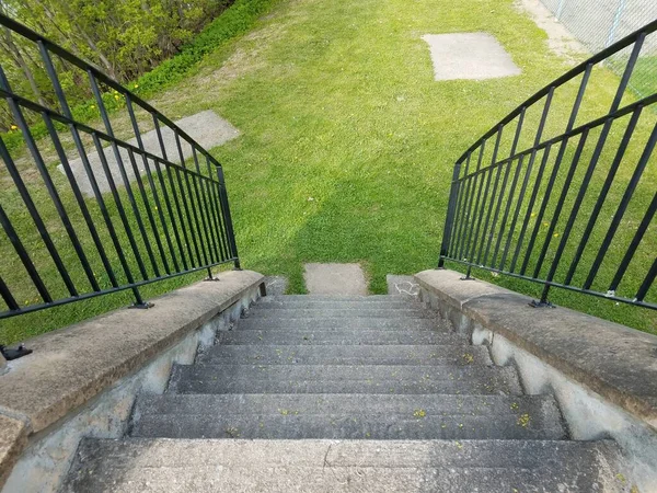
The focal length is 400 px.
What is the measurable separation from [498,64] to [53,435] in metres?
9.15

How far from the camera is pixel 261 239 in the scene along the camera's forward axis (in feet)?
17.5

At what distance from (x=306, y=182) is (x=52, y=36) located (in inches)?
257

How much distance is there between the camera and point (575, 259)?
1.84 m

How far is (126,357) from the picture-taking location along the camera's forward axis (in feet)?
5.15

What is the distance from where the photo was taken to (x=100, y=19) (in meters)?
8.25

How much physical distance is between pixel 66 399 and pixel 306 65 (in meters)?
8.97

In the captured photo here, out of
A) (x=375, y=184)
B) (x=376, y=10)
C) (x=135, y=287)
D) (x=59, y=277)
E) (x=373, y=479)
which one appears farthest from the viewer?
(x=376, y=10)

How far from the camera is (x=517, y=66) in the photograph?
313 inches

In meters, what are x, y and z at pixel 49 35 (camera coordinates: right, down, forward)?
(-5.59, -4.23, 8.00)

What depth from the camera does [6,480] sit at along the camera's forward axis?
1.04 meters

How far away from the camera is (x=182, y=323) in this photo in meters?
2.10

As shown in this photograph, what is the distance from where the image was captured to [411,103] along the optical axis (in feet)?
24.5

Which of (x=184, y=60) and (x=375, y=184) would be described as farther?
(x=184, y=60)

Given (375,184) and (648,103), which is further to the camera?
(375,184)

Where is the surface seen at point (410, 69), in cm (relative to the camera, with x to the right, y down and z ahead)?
(171, -370, 834)

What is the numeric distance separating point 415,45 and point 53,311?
862 centimetres

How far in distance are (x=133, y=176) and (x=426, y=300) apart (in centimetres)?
499

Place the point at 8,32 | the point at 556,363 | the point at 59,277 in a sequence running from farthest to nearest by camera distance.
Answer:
the point at 8,32 → the point at 59,277 → the point at 556,363

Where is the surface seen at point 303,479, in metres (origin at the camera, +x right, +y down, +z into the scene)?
(-0.08, 0.72, 1.24)

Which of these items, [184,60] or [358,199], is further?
[184,60]

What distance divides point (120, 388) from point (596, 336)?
6.19ft

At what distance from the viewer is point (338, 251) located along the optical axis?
5.14m
